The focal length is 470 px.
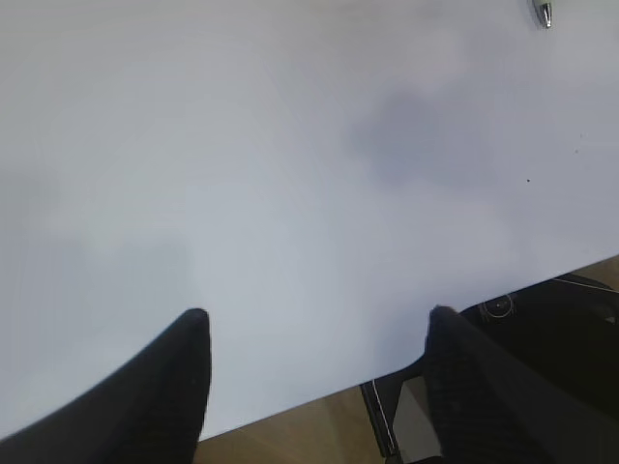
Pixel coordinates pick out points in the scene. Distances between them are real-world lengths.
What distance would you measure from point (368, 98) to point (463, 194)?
99 mm

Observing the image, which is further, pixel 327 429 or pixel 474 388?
pixel 327 429

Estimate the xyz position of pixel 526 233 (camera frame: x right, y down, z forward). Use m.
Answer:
(0.154, 0.012, 0.340)

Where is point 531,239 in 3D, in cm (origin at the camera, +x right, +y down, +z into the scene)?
(15.7, 1.6, 34.0)

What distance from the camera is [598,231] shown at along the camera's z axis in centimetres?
33.8

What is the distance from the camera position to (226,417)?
0.338 meters

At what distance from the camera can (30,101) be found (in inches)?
14.33

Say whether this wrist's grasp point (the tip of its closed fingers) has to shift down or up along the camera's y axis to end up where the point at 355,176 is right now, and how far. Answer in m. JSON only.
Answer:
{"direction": "up", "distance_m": 0.061}

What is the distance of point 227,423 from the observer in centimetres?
33.8

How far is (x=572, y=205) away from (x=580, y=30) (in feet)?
0.426

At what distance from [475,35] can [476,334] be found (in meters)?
0.311

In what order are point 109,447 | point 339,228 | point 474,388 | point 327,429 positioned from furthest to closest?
point 327,429 > point 339,228 > point 474,388 > point 109,447

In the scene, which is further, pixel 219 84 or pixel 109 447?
pixel 219 84

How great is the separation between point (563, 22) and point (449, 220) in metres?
0.169

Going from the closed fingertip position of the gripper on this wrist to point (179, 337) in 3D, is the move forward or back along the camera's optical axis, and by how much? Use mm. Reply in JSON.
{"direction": "back", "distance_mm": 21}

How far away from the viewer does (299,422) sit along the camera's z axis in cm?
113.2

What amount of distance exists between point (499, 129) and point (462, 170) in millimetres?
40

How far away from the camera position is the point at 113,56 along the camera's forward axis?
36.4 centimetres

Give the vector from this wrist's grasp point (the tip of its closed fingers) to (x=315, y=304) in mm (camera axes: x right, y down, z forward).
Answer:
(2, 32, 221)

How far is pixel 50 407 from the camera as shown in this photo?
344 mm

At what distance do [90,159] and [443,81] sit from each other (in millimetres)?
269

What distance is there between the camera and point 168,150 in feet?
1.169

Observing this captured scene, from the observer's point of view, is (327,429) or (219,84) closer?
(219,84)

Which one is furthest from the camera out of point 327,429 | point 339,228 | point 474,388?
point 327,429

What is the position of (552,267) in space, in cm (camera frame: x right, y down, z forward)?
(17.1, 3.6, 33.7)

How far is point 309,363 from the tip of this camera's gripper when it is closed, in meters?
0.230

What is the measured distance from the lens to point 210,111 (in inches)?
14.07
